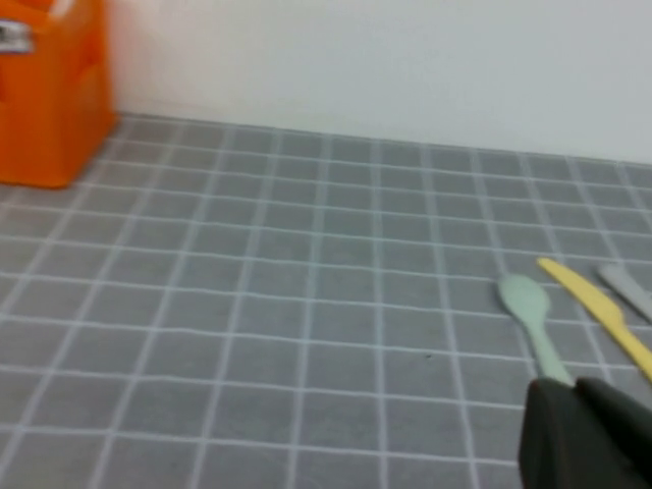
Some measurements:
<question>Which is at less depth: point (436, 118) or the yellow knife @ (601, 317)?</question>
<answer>the yellow knife @ (601, 317)</answer>
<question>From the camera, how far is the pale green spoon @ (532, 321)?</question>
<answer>roughly 44.1 centimeters</answer>
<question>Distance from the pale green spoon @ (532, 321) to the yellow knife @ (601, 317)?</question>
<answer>roughly 5.8 centimeters</answer>
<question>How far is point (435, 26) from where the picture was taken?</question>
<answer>roughly 55.6 centimeters</answer>
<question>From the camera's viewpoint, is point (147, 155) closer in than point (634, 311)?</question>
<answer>nope</answer>
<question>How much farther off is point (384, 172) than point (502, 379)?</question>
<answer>roughly 17.9 centimeters</answer>
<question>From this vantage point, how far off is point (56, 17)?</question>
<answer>roughly 44.9 centimeters</answer>
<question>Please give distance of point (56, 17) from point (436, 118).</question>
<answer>roughly 34.7 centimeters</answer>
